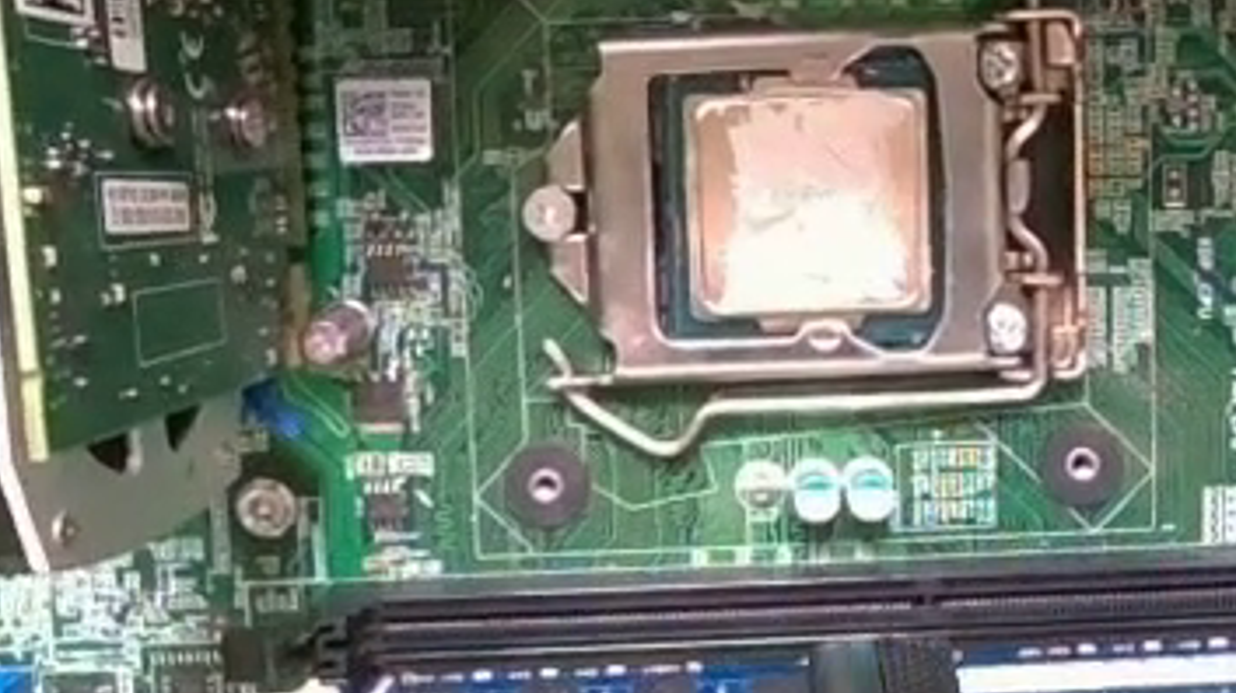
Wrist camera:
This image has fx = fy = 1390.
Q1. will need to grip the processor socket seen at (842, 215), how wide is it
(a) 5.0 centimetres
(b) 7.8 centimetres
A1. (a)

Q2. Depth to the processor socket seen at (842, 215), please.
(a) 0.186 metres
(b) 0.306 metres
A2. (a)

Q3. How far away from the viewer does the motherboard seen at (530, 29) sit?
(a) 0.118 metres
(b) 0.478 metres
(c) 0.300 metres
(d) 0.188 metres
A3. (d)

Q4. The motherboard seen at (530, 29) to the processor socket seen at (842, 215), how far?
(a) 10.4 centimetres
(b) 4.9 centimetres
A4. (b)

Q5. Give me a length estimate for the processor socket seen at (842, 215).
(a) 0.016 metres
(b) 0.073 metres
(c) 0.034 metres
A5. (b)

